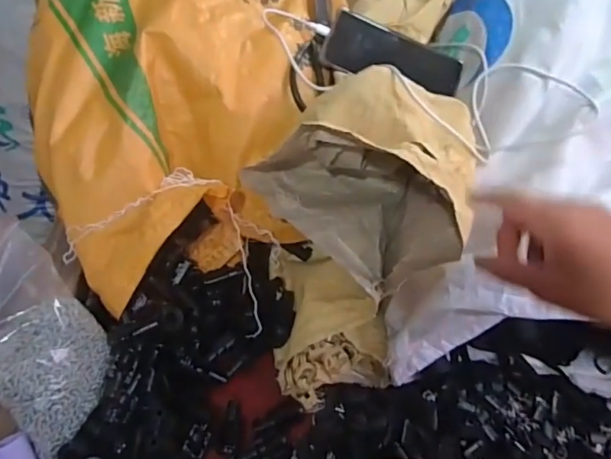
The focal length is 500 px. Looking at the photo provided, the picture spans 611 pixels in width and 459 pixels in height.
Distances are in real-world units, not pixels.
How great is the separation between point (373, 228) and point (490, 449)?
0.798 ft

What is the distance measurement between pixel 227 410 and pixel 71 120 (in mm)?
361

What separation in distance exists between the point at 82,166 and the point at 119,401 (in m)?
0.25

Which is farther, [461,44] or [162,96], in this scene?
[461,44]

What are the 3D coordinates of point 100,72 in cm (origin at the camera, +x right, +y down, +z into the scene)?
(-23.7, -18.0, 55.1)

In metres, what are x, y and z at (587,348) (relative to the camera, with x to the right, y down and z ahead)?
(0.296, 0.127, 0.555)

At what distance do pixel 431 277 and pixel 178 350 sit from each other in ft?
0.93

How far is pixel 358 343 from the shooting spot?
0.54 metres

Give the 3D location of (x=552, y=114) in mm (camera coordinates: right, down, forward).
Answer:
(251, -118, 539)

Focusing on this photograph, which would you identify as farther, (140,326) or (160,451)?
(140,326)

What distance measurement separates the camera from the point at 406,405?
1.679ft

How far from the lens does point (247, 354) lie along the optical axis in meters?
0.55

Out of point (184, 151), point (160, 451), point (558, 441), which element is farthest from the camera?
point (184, 151)

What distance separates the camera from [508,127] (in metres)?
0.55

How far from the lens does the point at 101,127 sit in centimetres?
52.3

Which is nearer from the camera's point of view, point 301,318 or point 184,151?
point 301,318

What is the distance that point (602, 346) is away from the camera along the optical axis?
55.0 centimetres

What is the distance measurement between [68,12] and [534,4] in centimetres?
53.3

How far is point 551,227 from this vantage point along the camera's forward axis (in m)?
0.32

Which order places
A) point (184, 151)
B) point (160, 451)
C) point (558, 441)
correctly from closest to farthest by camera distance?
1. point (160, 451)
2. point (558, 441)
3. point (184, 151)

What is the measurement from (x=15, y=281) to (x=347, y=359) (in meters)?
0.36

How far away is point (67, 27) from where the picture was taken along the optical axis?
0.56 m

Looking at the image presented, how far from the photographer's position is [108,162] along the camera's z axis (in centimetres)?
52.4
